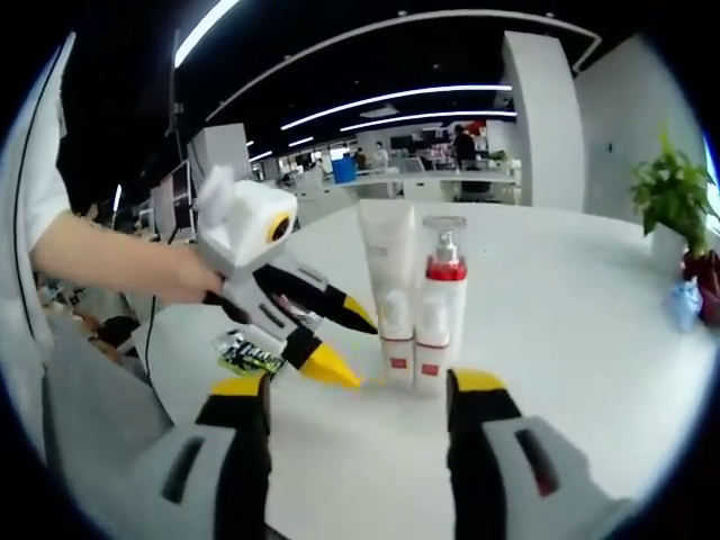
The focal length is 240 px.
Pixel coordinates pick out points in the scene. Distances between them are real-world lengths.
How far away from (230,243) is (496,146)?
21.405 ft

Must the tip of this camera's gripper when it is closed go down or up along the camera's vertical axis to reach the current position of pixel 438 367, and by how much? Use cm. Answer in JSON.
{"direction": "down", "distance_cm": 3.0}

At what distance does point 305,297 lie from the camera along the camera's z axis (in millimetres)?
217

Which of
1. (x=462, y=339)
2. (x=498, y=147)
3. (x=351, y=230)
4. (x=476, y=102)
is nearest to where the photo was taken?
(x=462, y=339)

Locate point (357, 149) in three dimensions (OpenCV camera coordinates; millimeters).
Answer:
(-9, -2867, 5136)

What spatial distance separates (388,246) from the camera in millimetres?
205

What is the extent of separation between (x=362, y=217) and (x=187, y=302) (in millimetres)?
186

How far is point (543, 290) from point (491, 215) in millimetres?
533

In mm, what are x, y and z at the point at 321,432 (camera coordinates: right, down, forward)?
(-36, 161, 189)

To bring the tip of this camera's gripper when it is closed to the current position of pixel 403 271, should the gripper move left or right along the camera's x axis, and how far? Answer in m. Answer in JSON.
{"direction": "right", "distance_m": 0.030}

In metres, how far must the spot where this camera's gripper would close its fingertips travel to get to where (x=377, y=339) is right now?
0.185

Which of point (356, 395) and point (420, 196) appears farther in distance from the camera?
point (420, 196)

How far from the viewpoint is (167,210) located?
0.665 meters

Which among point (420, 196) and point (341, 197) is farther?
point (341, 197)

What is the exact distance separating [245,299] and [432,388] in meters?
0.186

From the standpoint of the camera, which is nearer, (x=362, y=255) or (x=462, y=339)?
(x=462, y=339)

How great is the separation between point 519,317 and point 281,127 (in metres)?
5.931

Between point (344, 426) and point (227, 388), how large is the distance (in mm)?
158

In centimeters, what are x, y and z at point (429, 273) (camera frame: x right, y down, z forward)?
(6.3, 0.5, 20.0)

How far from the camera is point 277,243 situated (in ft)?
0.625

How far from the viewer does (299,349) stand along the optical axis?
0.166 metres

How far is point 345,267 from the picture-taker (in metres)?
0.538

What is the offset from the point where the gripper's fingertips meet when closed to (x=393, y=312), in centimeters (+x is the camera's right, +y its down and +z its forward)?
(1.7, -2.0, 5.8)

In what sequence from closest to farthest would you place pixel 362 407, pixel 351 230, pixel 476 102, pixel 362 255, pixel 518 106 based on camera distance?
pixel 362 407, pixel 362 255, pixel 351 230, pixel 518 106, pixel 476 102

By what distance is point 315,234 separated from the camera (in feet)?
2.755

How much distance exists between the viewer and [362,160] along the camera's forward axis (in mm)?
4896

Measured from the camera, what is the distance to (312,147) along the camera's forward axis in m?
5.165
